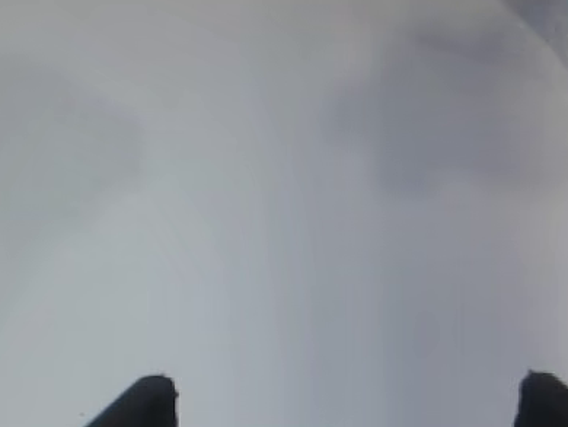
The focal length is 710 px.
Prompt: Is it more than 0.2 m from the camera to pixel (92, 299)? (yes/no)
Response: Yes

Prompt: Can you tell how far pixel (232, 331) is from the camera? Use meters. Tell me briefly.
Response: The z-distance from the camera to pixel (232, 331) is 0.278 m.

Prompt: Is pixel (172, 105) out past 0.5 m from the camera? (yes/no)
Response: No

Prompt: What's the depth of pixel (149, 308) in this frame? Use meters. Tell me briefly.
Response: The camera sees pixel (149, 308) at a depth of 0.277 m.

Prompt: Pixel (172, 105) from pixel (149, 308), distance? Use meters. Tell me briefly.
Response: Measured point to point, pixel (172, 105) and pixel (149, 308) are 0.078 m apart.

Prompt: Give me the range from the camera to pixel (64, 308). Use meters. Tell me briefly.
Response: The distance between the lens and pixel (64, 308) is 0.276 m.

